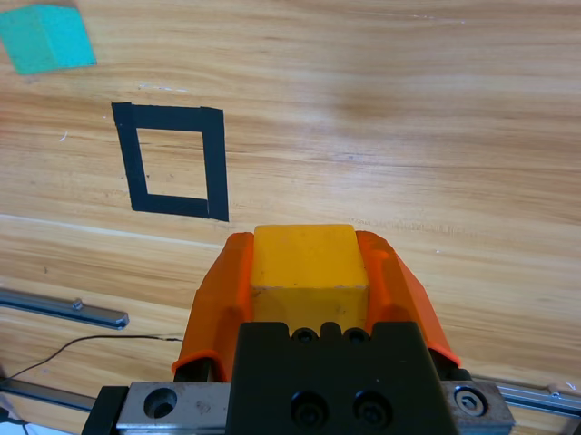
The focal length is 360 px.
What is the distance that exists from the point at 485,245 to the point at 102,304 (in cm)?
42.0

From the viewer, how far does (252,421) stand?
0.204ft

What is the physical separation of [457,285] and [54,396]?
0.607m

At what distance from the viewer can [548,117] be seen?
23.9 cm

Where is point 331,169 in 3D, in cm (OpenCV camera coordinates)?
(3.4, -4.5, 29.0)

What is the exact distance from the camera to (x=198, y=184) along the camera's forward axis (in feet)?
1.059

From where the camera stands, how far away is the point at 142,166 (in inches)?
12.86

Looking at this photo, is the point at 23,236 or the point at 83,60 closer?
the point at 83,60

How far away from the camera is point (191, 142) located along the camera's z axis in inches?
12.02

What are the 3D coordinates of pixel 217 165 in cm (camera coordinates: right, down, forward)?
(-6.3, -5.2, 31.0)

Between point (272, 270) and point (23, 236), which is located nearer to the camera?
point (272, 270)

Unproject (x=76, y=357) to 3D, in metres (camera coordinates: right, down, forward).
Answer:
(-0.300, 0.186, 0.494)

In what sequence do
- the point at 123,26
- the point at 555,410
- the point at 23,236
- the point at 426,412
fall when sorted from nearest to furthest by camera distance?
the point at 426,412 < the point at 123,26 < the point at 555,410 < the point at 23,236

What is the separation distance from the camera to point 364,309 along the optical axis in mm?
122

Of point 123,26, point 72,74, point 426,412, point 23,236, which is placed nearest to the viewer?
point 426,412

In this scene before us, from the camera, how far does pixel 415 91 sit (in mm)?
250

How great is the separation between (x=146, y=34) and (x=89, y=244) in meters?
0.231

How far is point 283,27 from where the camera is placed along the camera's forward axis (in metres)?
0.249

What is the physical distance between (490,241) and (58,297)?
0.486 metres

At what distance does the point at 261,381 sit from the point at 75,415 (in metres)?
0.662

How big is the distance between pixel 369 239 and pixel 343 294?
27 mm

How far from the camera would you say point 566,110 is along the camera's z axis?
235 millimetres

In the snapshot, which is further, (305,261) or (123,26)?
(123,26)
